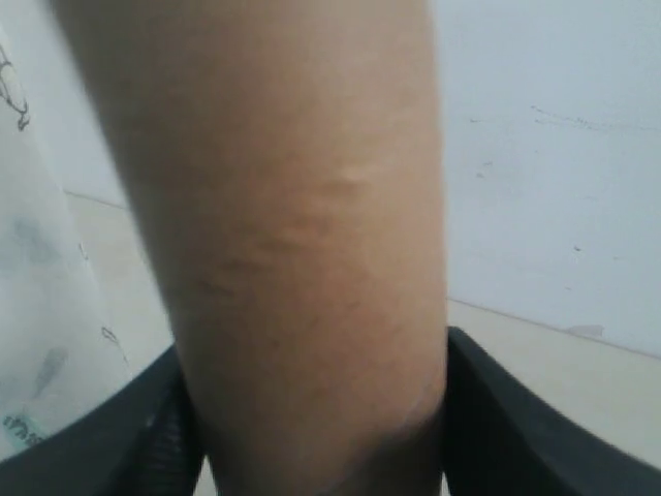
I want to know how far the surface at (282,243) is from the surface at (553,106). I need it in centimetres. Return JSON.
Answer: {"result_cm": 27.9}
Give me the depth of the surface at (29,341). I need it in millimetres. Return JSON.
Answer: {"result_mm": 170}
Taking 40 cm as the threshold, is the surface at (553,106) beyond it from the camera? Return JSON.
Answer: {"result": false}
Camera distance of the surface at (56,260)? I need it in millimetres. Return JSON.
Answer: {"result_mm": 179}
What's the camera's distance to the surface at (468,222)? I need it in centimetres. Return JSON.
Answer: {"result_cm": 37.4}
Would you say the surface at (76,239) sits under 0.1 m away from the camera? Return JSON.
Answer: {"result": false}
